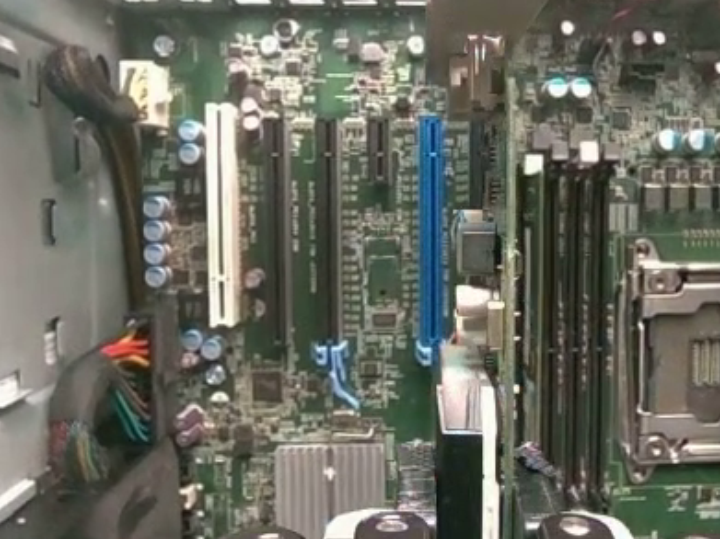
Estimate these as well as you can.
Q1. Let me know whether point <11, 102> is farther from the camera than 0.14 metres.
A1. yes

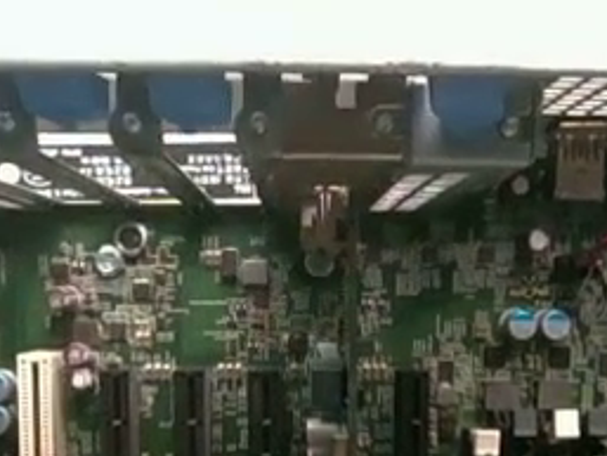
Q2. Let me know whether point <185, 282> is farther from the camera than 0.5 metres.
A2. no

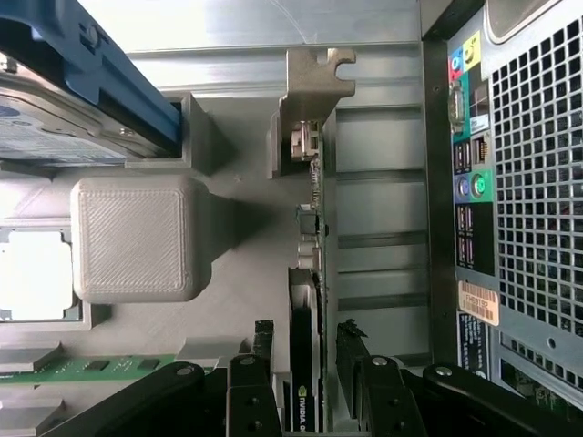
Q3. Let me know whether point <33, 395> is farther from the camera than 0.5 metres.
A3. no

